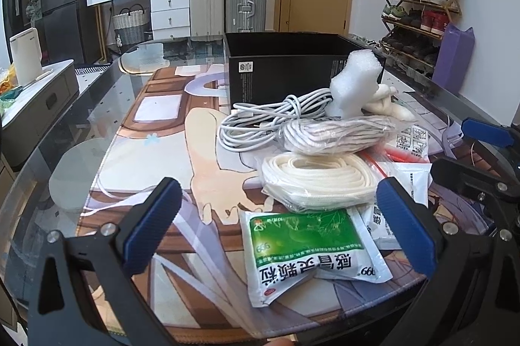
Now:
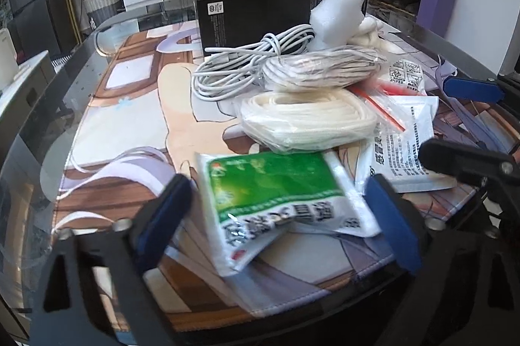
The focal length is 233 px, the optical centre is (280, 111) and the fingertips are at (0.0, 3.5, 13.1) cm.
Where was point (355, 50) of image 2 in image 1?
[367, 120]
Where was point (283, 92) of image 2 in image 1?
[300, 154]
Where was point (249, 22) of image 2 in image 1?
[274, 81]
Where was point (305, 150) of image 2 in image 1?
[317, 210]
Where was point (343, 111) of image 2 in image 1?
[351, 178]
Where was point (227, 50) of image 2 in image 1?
[252, 106]
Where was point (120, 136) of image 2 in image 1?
[147, 170]
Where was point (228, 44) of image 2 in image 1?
[253, 101]
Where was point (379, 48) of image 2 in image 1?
[389, 115]
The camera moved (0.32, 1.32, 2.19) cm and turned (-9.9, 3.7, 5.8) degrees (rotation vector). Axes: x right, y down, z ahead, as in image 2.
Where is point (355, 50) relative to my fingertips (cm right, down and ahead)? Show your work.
In image 1: (367, 120)
Lens distortion: too large to triangulate
Depth by eye ≈ 15.5 cm
Right of the camera ≈ 5.3 cm
Down from the camera ≈ -4.4 cm
From the fingertips = (right, down, depth) - fingertips = (5.3, -4.4, 15.5) - (0.0, 3.5, 13.1) = (5.3, -7.9, 2.4) cm
Would closing now pinch that exact spot? no
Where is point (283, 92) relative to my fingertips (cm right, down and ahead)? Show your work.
In image 1: (300, 154)
Lens distortion: small
With the camera's turn undone = (300, 154) rotated by (9.9, -3.7, -5.8) degrees = (287, 112)
Shift in y = 112 - 92 = 20 px
Pixels from centre = 112 - 111 = 1 px
Depth = (focal length × move down - pixels from centre × move ahead) / shift = (233 × 1.32 - 1 × 2.19) / 20 = (307.56 - 2.19) / 20 = 305.37 / 20 = 15.3 cm
Right of the camera = (x - centre x) × depth / focal length = (283 - 280) × 15.3 / 233 = 0.2 cm
Down from the camera = (y - centre y) × depth / focal length = (92 - 111) × 15.3 / 233 = -1.2 cm
From the fingertips = (right, down, depth) - fingertips = (0.2, -1.2, 15.3) - (0.0, 3.5, 13.1) = (0.2, -4.7, 2.2) cm
Would closing now pinch that exact spot? no
